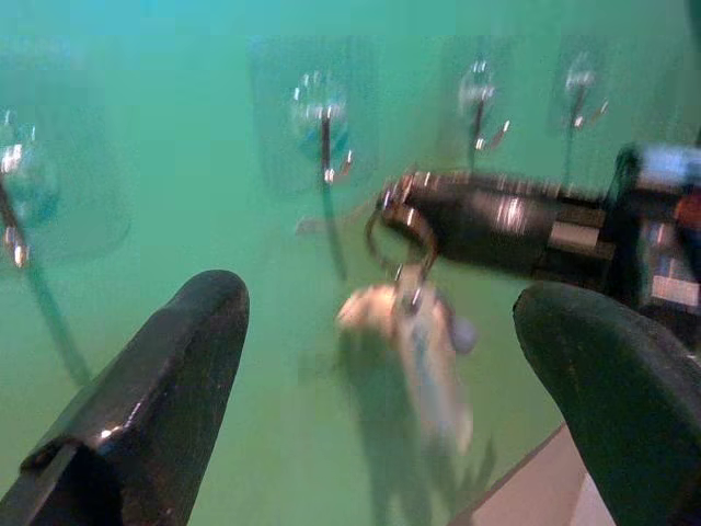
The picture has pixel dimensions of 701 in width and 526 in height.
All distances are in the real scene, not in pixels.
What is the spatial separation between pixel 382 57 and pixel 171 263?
0.111 meters

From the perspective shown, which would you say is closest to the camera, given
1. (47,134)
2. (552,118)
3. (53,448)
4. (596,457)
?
(53,448)

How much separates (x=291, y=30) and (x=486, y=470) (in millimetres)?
356

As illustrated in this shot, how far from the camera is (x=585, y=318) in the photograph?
7.9 cm

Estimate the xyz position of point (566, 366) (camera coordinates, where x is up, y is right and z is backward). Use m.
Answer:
(-0.020, 0.042, -0.086)

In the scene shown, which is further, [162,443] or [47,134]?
[47,134]

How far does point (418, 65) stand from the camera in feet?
0.606

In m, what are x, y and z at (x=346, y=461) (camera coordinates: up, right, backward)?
(-0.106, -0.004, -0.238)

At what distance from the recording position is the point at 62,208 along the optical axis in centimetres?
12.4

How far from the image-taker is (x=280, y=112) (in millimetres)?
155

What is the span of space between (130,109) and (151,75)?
1.1 cm

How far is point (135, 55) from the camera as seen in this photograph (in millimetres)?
123

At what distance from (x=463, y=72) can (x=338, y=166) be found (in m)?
0.077

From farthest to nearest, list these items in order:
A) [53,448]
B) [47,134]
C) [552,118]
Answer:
[552,118]
[47,134]
[53,448]

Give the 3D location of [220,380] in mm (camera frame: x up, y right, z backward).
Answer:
(-22, -25, -84)

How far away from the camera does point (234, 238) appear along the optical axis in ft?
0.525

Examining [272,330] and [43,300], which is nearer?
[43,300]

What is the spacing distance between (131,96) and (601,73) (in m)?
0.268

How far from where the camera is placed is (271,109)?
0.153m

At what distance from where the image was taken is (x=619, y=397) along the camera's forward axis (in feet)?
0.238

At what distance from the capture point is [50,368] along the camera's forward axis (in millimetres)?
135

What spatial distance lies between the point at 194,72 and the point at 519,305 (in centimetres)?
11.4

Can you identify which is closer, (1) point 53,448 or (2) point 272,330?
(1) point 53,448
